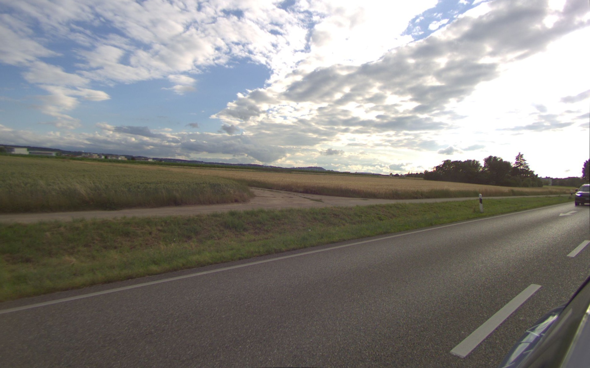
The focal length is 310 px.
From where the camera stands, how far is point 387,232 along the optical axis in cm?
926

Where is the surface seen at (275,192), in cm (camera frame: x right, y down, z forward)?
(-122, 89, 2335)

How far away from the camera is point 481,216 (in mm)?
14029

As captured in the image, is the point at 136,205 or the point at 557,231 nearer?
the point at 557,231

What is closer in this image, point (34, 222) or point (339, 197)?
point (34, 222)

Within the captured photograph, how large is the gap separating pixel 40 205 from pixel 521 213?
68.2ft

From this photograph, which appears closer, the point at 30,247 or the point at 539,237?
the point at 30,247

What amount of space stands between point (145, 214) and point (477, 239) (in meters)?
10.2

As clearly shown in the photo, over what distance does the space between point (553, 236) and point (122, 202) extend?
1460 cm

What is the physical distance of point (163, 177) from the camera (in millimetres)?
18861

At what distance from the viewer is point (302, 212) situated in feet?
42.4

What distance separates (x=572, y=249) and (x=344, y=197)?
53.2 feet

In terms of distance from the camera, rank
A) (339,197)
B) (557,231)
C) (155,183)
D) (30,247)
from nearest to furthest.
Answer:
1. (30,247)
2. (557,231)
3. (155,183)
4. (339,197)

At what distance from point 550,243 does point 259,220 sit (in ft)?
27.4

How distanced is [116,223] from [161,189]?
551cm

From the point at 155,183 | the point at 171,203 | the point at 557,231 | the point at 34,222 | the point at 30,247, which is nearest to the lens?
the point at 30,247

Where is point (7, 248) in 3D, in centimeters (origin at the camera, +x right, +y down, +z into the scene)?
(-602, 139, 647)

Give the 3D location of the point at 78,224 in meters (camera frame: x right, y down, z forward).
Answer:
(-5.53, 1.12, 7.92)

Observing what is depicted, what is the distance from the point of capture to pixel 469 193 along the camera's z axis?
3518cm

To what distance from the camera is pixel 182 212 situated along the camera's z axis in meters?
11.7

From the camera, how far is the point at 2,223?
7.32 m

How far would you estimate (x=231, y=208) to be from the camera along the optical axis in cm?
1338

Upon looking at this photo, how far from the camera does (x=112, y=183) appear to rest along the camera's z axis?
13793 millimetres
